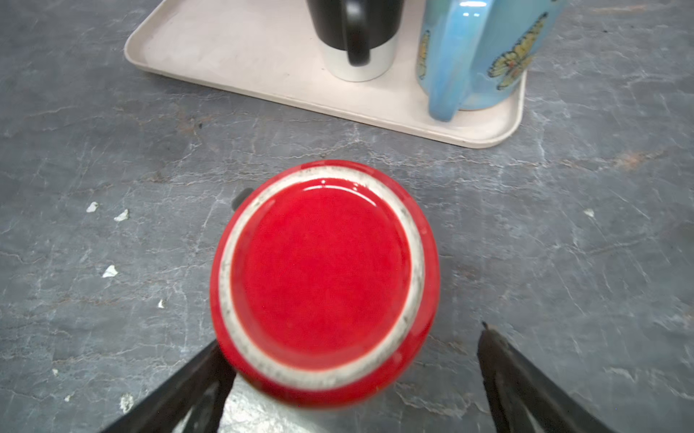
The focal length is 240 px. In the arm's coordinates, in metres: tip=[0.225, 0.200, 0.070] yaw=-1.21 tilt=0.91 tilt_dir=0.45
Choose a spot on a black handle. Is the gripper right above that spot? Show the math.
Black handle: at (355, 23)
Going straight down, the gripper lands at: (353, 347)
Offset right in the image ≈ 0.004 m
Offset up in the image ≈ 0.157 m
Image right, in the arm's axes = (cos(yaw), sin(yaw)) = (cos(-1.21), sin(-1.21)) = (0.353, -0.936)
Image up, in the arm's axes = (-sin(yaw), cos(yaw)) = (0.936, 0.353)
Move = offset right × image right + offset up × image up = 0.004 × (0.353, -0.936) + 0.157 × (0.936, 0.353) = (0.148, 0.052) m
New position = tip + move = (0.225, 0.200) + (0.148, 0.052) = (0.373, 0.252) m
Length of the move = √(0.148² + 0.052²) = 0.157 m
Lined up (within 0.02 m)? 0.157 ≥ 0.02, so no
